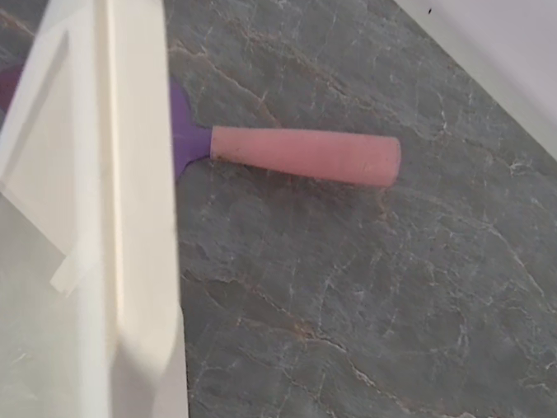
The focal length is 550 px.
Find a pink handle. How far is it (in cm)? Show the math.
Location: (350, 158)
Opposite edges: (211, 146), (400, 163)
Size in the image = √((400 − 211)² + (163 − 146)²) = 190 px
Actual size ≈ 10.1 cm
Depth = focal length × actual size / size in the image = 550 × 10.1 / 190 = 29.2 cm
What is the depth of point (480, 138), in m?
0.365
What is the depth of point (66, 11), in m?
0.097
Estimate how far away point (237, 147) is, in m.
0.298
